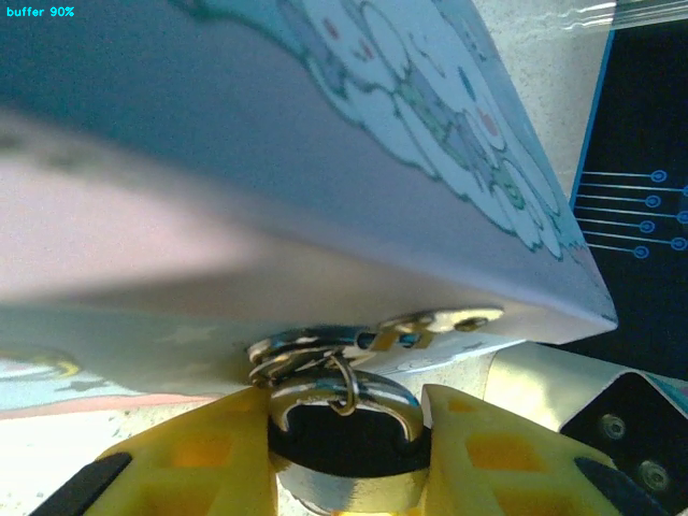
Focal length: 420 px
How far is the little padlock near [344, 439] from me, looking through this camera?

About 3.0 inches

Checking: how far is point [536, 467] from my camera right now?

About 2.5 inches

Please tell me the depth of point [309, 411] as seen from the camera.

About 3.0 inches

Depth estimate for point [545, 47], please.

About 16.2 inches

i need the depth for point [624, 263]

About 23.1 inches

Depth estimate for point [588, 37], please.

About 20.4 inches

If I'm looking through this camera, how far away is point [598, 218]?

About 24.3 inches

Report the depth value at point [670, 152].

About 22.7 inches

